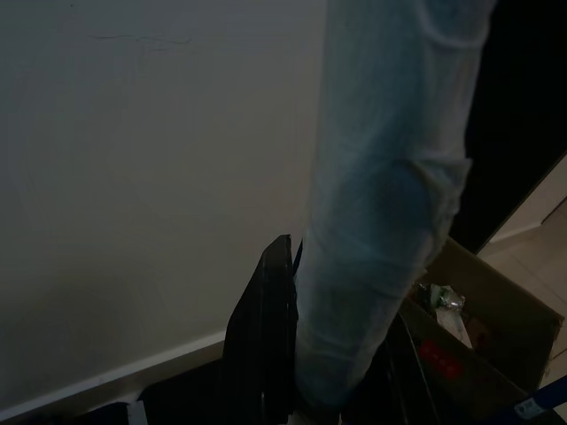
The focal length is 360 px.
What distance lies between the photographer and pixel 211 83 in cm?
34.4

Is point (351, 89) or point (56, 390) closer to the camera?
point (351, 89)

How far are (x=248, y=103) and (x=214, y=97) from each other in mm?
38

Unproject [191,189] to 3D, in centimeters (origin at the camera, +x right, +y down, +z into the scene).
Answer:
(-10.7, -2.9, 42.3)

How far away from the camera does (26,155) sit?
0.309 meters

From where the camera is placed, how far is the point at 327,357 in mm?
63

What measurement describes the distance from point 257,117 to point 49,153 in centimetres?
20.1

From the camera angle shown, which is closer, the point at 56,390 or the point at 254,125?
the point at 254,125

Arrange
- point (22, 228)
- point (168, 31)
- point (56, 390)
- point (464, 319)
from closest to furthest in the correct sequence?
point (168, 31), point (22, 228), point (56, 390), point (464, 319)

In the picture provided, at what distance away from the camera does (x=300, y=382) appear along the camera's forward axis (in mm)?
67

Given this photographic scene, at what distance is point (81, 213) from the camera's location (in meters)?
0.375

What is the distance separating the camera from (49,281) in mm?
413

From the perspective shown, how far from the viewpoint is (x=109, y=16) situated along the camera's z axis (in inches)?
10.59

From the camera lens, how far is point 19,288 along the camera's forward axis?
0.399 metres

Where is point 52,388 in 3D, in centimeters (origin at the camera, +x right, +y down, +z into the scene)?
(-34.9, 26.3, 55.0)

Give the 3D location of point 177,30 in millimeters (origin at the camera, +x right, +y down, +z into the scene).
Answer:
(-87, -153, 297)

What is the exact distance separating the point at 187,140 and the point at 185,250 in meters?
0.170

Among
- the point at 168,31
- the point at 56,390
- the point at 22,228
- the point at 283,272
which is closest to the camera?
the point at 283,272

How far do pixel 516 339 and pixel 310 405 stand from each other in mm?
1063

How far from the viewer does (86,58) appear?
0.281 metres

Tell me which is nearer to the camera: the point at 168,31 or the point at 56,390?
the point at 168,31

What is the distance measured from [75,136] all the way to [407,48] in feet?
1.113

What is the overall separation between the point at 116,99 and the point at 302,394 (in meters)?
0.316
